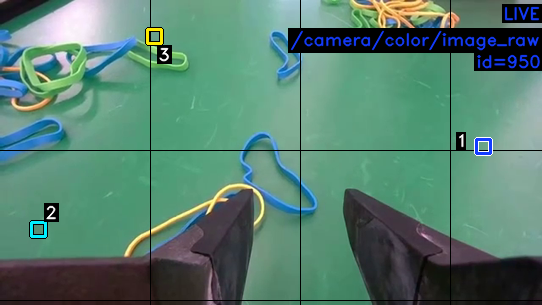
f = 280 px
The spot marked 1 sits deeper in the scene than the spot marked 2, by 52 millimetres.
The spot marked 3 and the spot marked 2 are 217 millimetres apart.
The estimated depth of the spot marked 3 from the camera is 294 millimetres.
